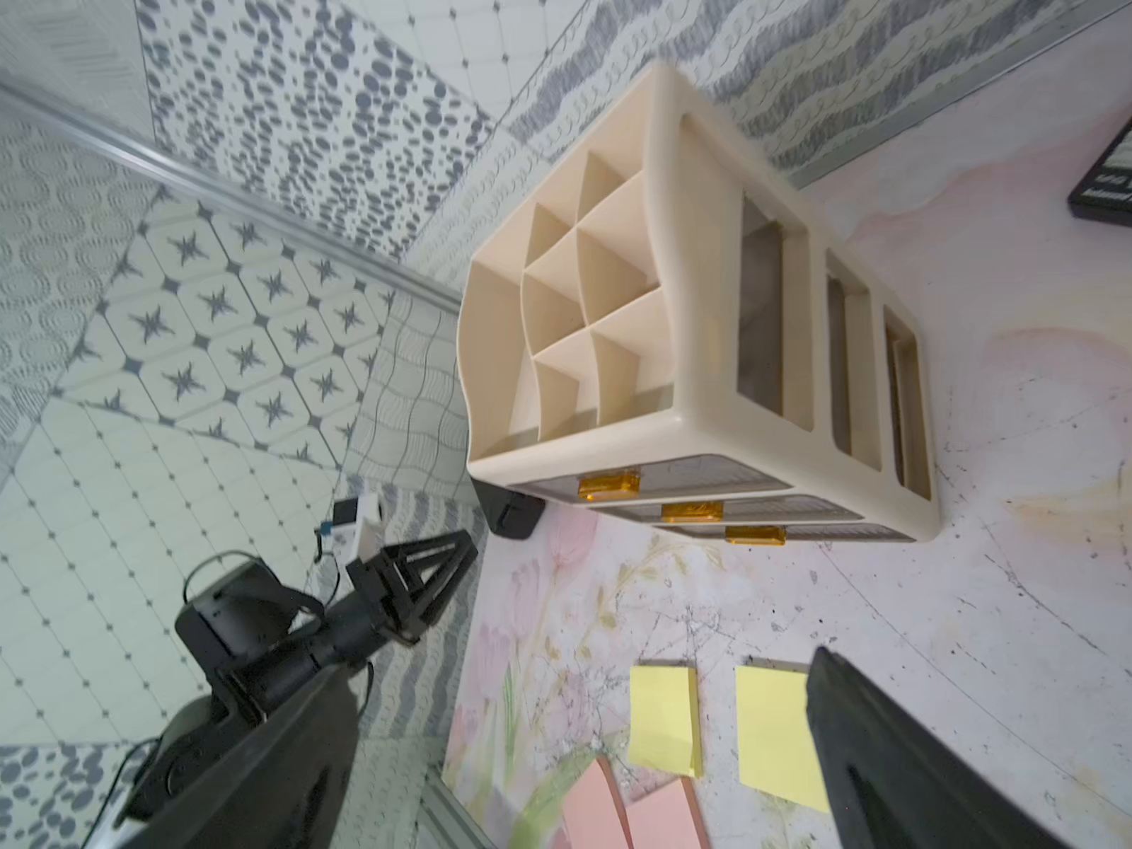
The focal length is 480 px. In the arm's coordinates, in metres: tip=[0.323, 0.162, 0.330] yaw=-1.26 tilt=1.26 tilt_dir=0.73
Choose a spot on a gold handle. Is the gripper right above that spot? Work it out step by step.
Gold handle: at (605, 487)
Spot straight below the gripper: (1049, 738)
Offset right in the image ≈ -0.101 m
Offset up in the image ≈ 0.109 m
Image right, in the arm's axes = (cos(yaw), sin(yaw)) = (cos(-1.26), sin(-1.26)) = (0.306, -0.952)
Image up, in the arm's axes = (-sin(yaw), cos(yaw)) = (0.952, 0.306)
Move = offset right · image right + offset up · image up = -0.101 · (0.306, -0.952) + 0.109 · (0.952, 0.306) = (0.073, 0.130) m
Goal = tip + move = (0.323, 0.162) + (0.073, 0.130) = (0.396, 0.292) m
Length of the move = √(0.073² + 0.130²) = 0.149 m
Lined up (within 0.02 m)? 0.149 ≥ 0.02, so no
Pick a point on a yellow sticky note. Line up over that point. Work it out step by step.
Yellow sticky note: at (780, 765)
Spot straight below the gripper: (1049, 738)
Offset right in the image ≈ -0.161 m
Offset up in the image ≈ -0.013 m
Image right, in the arm's axes = (cos(yaw), sin(yaw)) = (cos(-1.26), sin(-1.26)) = (0.306, -0.952)
Image up, in the arm's axes = (-sin(yaw), cos(yaw)) = (0.952, 0.306)
Move = offset right · image right + offset up · image up = -0.161 · (0.306, -0.952) + (-0.013) · (0.952, 0.306) = (-0.062, 0.149) m
Goal = tip + move = (0.323, 0.162) + (-0.062, 0.149) = (0.261, 0.311) m
Length of the move = √((-0.062)² + 0.149²) = 0.161 m
Already lined up (within 0.02 m)? 0.161 ≥ 0.02, so no
